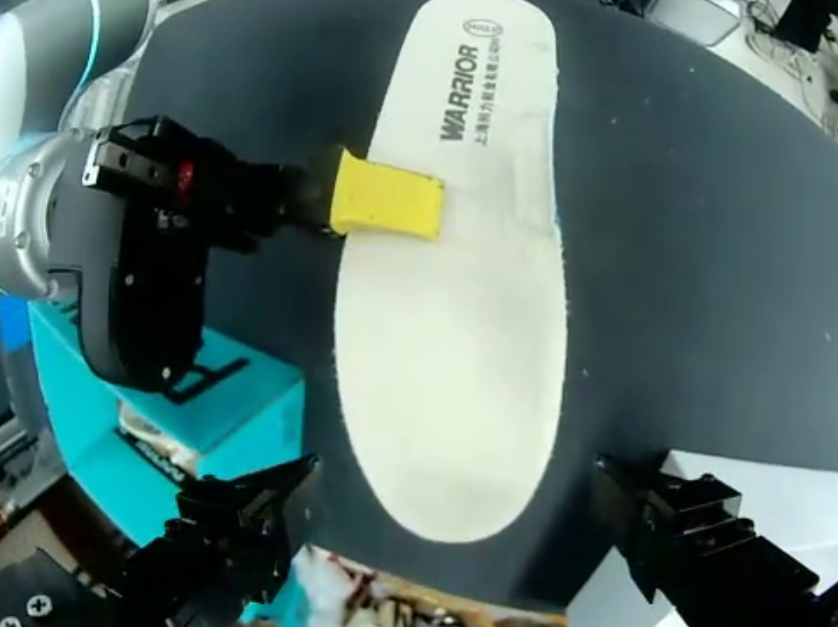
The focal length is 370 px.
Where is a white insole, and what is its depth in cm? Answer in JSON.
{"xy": [451, 324], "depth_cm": 13.0}
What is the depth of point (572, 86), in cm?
23.5
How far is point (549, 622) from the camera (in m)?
1.458
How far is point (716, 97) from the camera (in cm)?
21.1
